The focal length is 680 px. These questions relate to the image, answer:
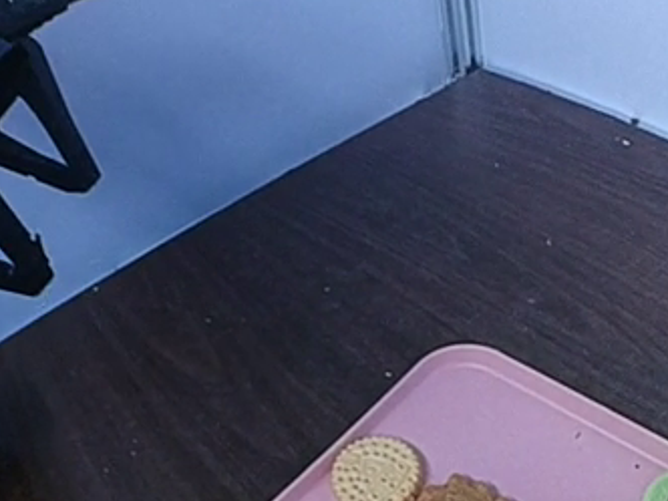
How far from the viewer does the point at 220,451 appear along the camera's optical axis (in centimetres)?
38.2

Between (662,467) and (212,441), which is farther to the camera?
(212,441)

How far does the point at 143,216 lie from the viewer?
60.2cm

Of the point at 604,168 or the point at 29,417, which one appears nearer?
the point at 29,417

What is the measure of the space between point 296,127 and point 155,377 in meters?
0.32

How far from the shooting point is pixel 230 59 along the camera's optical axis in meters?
0.59

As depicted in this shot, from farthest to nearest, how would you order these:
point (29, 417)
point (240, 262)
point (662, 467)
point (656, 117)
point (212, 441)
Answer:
point (656, 117), point (240, 262), point (29, 417), point (212, 441), point (662, 467)

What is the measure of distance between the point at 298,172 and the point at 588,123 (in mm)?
269

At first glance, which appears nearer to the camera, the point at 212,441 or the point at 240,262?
the point at 212,441

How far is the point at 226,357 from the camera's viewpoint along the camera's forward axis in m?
0.44

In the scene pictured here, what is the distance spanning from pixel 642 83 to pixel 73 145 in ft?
1.68

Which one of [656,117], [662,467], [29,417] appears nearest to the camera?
[662,467]

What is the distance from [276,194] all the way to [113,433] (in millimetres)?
259

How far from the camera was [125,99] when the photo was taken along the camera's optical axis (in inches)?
21.50

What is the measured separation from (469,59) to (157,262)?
1.416ft

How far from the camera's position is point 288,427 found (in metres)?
0.39

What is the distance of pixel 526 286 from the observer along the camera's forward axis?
0.45 meters

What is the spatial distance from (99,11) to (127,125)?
0.338 feet

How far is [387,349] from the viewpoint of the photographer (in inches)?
16.69

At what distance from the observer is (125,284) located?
52.3cm

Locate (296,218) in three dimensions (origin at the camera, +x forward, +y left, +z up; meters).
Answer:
(0.552, 0.030, 0.026)

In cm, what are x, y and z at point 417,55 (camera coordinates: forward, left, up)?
(72.3, -9.2, 21.3)

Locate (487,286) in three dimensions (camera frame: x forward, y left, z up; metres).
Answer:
(0.453, -0.104, -0.024)
